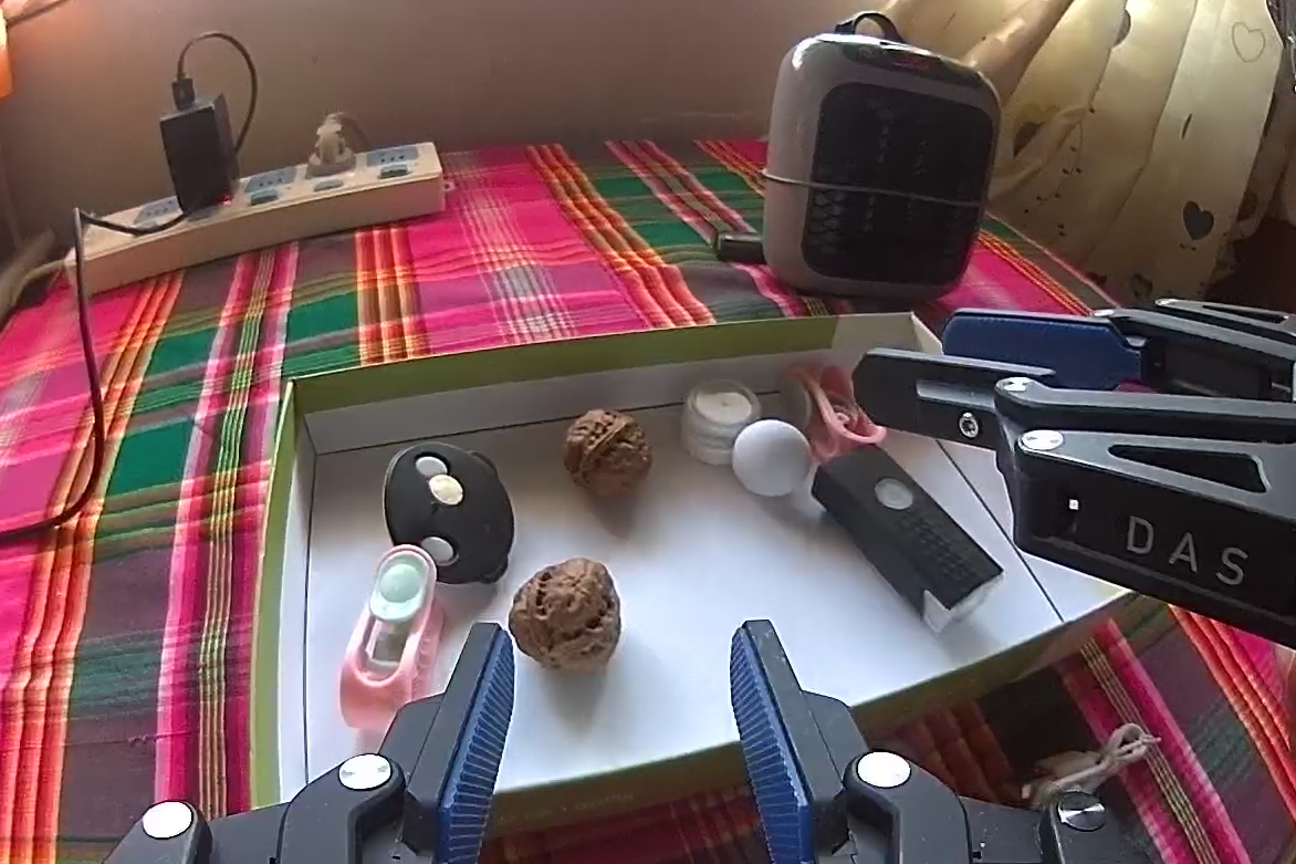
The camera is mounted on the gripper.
After spinning the image half a turn, is the pink clip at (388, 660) on the left-hand side?
No
Moving the pink clip the greatest distance sideways to touch a side border, which border, right or left, would it touch?
Right
